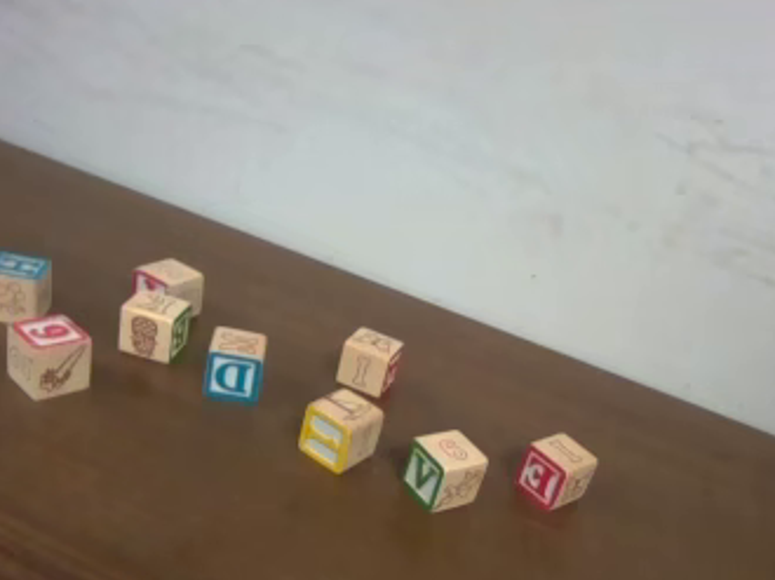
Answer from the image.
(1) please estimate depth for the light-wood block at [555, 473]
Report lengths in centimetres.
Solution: 42.4 cm
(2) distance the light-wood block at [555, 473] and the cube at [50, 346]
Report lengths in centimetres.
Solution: 27.1 cm
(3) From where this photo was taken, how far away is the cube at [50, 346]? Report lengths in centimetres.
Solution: 38.0 cm
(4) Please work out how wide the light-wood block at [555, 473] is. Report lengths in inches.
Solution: 1.5 in
